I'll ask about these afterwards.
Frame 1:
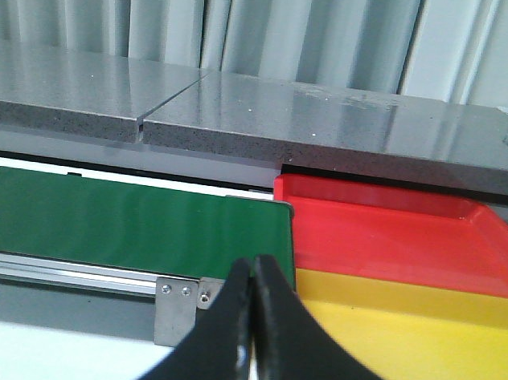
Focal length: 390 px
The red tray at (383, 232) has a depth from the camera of 55.3 cm.
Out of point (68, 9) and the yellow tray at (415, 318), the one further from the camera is point (68, 9).
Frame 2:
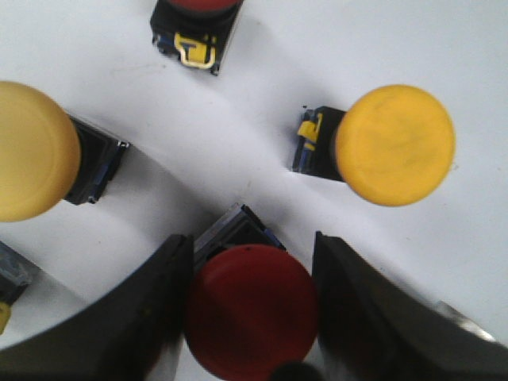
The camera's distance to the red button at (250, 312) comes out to 11.1 cm.
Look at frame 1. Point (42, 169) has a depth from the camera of 62.4 cm.
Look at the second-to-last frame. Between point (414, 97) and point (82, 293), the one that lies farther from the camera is point (414, 97).
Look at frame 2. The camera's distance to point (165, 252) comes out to 10.9 cm.
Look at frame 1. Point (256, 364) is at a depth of 9.7 cm.
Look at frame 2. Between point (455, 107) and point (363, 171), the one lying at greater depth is point (455, 107).
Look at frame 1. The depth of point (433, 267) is 48.8 cm.
